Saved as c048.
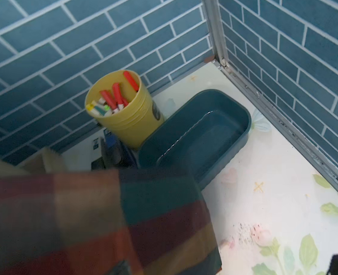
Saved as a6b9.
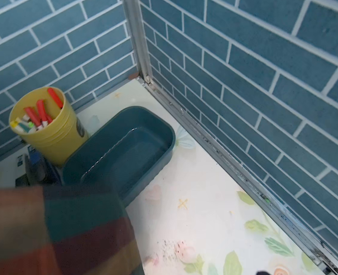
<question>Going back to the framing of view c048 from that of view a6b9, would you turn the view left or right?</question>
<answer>left</answer>
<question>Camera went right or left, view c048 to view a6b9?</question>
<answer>right</answer>
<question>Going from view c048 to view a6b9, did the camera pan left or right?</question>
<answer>right</answer>
